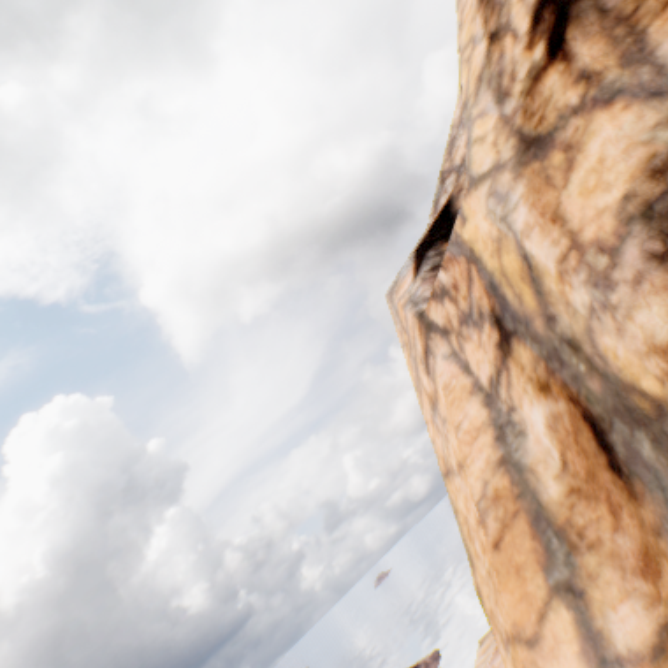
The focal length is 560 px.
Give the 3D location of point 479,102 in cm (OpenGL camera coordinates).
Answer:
(110, 177, -423)

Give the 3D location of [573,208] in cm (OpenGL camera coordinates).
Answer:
(132, 73, -326)

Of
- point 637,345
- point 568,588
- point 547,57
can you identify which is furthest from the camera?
point 568,588

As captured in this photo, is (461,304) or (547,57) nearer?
(547,57)

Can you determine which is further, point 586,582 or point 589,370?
point 586,582

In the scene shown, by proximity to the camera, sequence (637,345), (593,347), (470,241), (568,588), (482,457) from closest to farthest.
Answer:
(637,345) → (593,347) → (568,588) → (470,241) → (482,457)

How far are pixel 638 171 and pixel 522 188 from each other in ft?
2.66

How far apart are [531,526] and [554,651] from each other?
2.22 feet

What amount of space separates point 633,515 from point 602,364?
0.82 meters

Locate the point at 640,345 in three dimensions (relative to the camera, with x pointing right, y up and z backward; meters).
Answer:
(1.40, -0.01, -2.88)

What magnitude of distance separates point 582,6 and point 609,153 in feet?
3.45

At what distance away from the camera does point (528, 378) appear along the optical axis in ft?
13.6

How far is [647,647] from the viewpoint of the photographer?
3.37m

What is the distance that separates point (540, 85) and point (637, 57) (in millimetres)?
617

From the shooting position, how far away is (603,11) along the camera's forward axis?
325 centimetres

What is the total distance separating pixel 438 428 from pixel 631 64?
395cm

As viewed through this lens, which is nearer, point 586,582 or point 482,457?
point 586,582

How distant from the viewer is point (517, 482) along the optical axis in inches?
172

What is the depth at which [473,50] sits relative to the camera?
4.55 m

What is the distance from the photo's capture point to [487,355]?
4667 mm

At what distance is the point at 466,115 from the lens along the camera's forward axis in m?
4.52

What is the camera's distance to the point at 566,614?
383 centimetres

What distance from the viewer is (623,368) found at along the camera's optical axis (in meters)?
3.11
